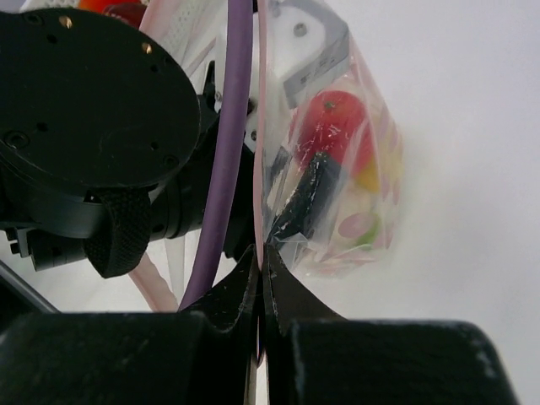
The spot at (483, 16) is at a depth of 440 mm.
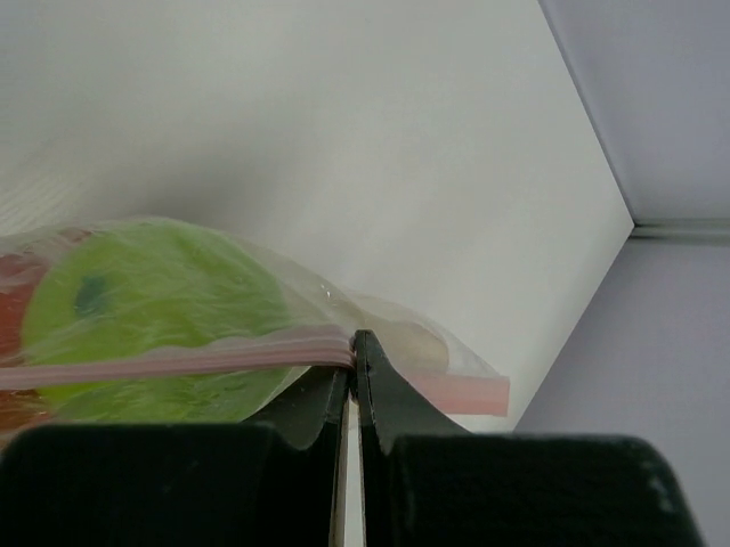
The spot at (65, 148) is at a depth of 311 mm.
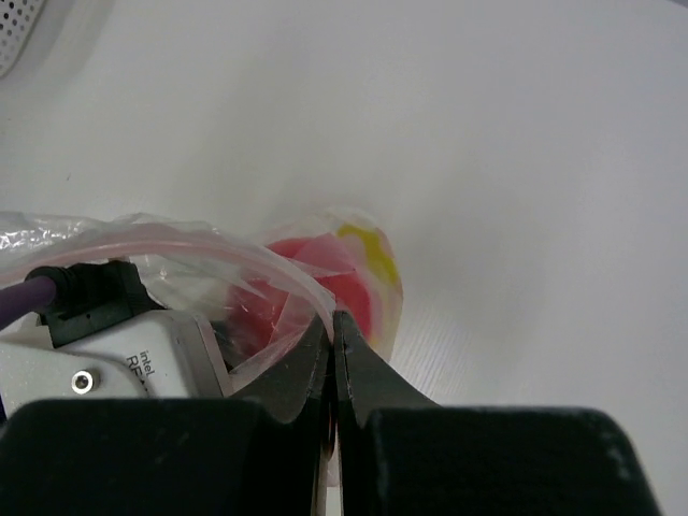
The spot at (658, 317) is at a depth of 408 mm.
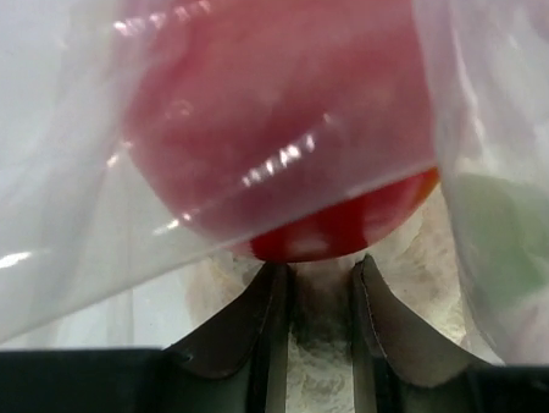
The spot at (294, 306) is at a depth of 140 mm.
